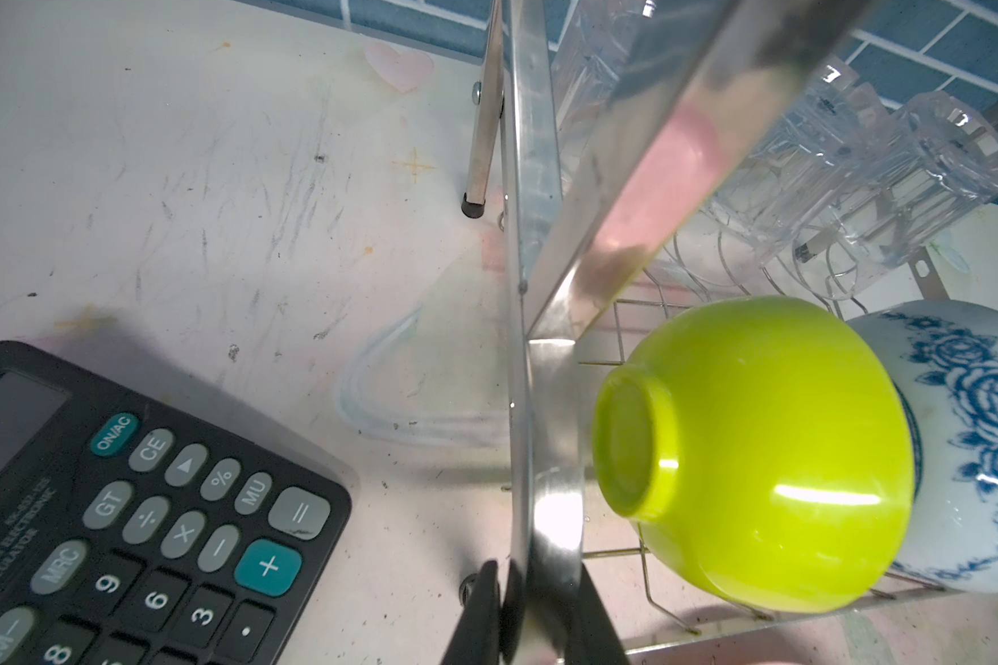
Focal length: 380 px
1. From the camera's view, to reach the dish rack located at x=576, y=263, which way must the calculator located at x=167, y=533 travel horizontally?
right
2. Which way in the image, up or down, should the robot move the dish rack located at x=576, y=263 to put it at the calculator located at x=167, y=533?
down
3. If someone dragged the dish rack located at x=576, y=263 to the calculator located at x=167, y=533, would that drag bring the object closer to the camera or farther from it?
farther
